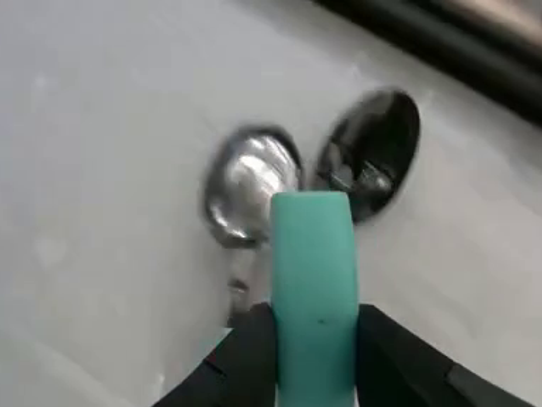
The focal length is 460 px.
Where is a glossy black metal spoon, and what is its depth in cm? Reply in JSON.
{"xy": [366, 156], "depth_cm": 17.2}
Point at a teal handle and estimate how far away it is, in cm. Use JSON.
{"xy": [314, 245], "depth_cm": 10.6}
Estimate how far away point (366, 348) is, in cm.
9.3
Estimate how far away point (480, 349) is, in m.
0.18
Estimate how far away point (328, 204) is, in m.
0.11
